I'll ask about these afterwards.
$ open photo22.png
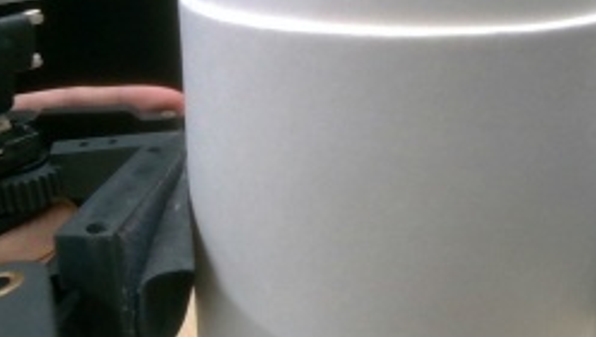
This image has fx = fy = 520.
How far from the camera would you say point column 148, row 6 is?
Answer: Somewhere near 119.8 cm.
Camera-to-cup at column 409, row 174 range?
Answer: I'd say 5.6 cm.
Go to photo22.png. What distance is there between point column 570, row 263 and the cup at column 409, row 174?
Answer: About 2.7 cm.
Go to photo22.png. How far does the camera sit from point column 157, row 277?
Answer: Depth: 7.0 cm.
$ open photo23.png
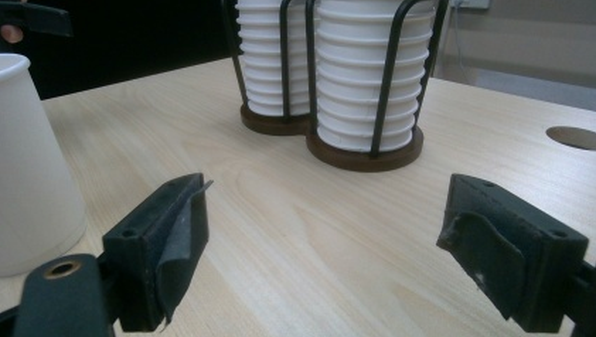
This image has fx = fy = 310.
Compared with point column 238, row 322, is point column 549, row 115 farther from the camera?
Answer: Yep.
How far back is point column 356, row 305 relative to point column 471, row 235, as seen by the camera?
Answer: The gap is 7.5 cm.
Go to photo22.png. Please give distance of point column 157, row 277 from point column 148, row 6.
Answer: roughly 123.5 cm
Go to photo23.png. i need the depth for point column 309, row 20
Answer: Point column 309, row 20 sits about 23.9 cm away.
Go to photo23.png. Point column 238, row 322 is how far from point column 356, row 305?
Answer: ~5.8 cm
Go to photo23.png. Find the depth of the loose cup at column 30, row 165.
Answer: About 16.3 cm.
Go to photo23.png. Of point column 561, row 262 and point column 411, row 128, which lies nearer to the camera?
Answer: Point column 561, row 262, it seems.
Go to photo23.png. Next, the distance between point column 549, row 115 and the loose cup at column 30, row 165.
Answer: Roughly 44.5 cm.
